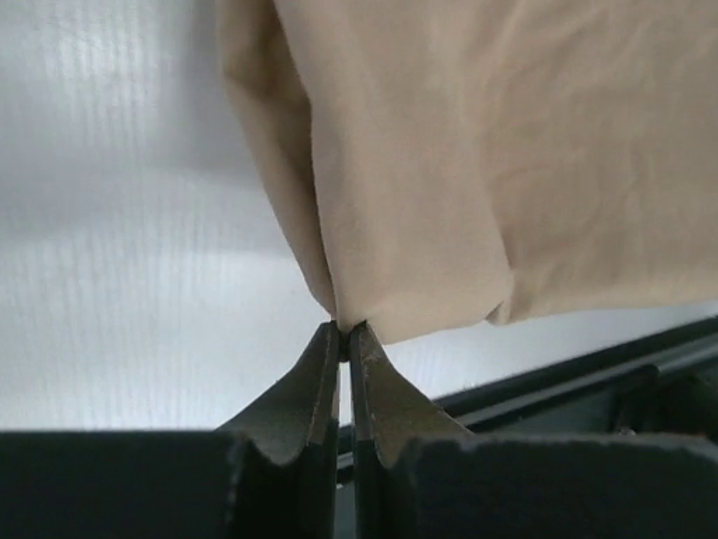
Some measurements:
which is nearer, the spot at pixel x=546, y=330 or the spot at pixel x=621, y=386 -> Looks like the spot at pixel x=546, y=330.
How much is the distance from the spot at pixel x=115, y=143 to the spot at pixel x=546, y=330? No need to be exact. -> Estimated: 0.28 metres.
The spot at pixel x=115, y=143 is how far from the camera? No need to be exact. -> About 0.18 metres from the camera.
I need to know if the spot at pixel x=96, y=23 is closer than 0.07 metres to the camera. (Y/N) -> N.
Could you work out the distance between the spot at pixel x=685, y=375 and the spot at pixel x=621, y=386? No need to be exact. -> That's roughly 0.10 metres.
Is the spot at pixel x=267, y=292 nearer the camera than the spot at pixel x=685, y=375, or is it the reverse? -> The spot at pixel x=267, y=292 is the nearer one.
